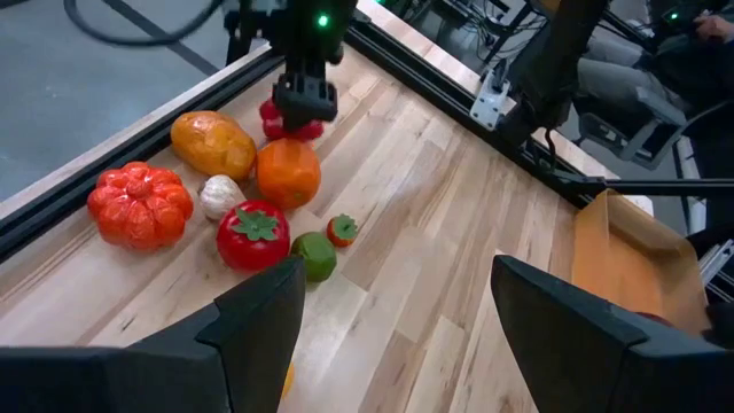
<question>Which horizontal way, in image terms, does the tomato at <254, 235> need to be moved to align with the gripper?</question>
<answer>right</answer>
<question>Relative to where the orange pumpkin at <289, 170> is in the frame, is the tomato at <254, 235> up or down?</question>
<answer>down</answer>
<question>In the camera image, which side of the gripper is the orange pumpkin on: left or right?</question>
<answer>left</answer>
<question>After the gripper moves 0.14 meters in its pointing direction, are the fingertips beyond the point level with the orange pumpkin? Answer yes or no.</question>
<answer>no</answer>
